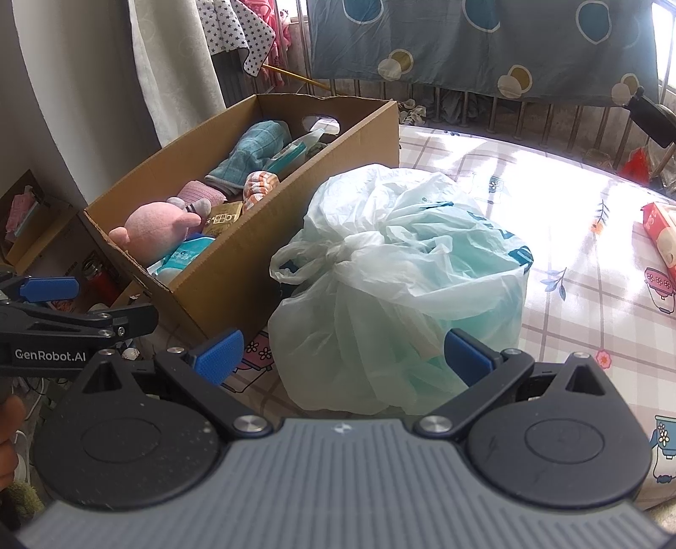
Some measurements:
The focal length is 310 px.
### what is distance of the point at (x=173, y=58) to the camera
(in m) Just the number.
0.631

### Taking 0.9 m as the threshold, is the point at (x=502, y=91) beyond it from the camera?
yes

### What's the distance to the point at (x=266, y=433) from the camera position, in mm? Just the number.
54

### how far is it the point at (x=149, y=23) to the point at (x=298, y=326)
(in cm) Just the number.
86.0

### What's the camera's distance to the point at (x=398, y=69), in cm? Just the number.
135.3

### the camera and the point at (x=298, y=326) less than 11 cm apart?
no

